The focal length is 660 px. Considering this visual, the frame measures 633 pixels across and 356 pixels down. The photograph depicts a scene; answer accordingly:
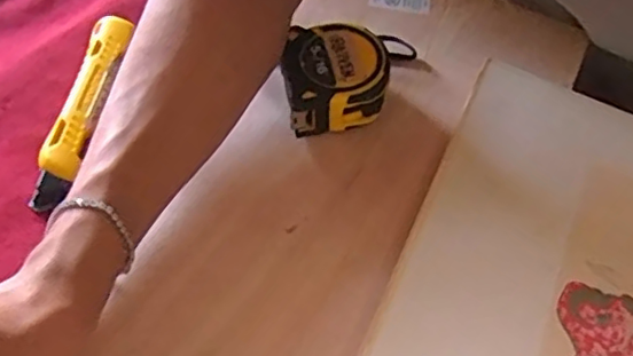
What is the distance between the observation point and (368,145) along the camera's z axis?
41.3 cm

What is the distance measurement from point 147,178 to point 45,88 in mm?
146

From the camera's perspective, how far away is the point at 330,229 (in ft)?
1.24

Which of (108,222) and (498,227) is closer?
(108,222)

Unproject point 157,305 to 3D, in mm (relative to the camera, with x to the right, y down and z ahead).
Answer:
(-83, 67, 344)

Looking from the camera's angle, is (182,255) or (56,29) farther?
(56,29)

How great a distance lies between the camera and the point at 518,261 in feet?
1.22

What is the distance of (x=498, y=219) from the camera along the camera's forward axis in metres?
0.38

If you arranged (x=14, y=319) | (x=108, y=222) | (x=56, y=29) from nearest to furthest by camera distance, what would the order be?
(x=14, y=319)
(x=108, y=222)
(x=56, y=29)

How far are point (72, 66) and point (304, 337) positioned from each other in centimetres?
24.6

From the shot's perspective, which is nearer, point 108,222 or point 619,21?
point 108,222

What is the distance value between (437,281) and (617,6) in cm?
17.8

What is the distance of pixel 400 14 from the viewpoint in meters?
0.49

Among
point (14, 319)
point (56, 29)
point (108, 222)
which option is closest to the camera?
point (14, 319)

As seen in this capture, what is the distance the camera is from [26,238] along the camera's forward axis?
0.37 meters

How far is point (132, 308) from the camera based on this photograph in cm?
34.0

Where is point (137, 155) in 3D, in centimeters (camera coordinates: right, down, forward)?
(-9.0, -1.1, 32.9)

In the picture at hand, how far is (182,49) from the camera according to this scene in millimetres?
344

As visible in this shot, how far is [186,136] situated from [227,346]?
0.11 m

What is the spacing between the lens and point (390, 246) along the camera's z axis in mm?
372

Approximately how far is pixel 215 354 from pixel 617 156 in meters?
0.28

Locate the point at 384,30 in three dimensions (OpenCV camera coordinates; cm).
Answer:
(4.9, -10.7, 47.8)

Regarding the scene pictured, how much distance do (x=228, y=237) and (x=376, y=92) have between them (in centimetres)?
12.3
